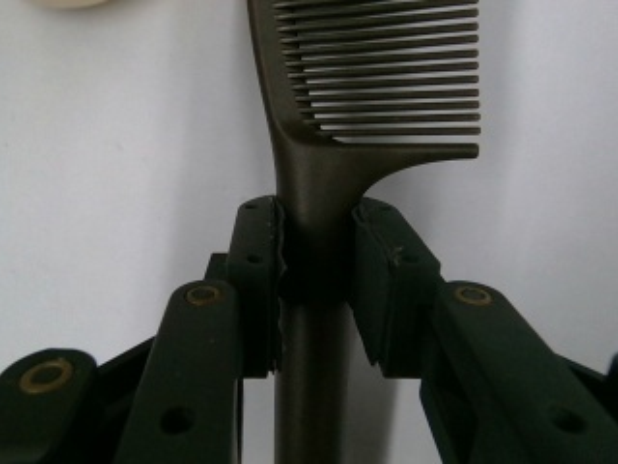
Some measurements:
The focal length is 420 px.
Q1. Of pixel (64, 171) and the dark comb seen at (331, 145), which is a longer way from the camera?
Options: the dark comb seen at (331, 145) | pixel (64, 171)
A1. pixel (64, 171)

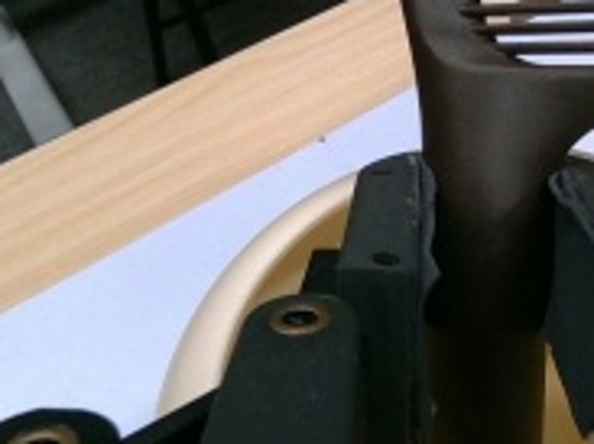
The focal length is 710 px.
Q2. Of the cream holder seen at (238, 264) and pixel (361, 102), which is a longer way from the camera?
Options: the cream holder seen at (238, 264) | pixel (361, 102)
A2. pixel (361, 102)

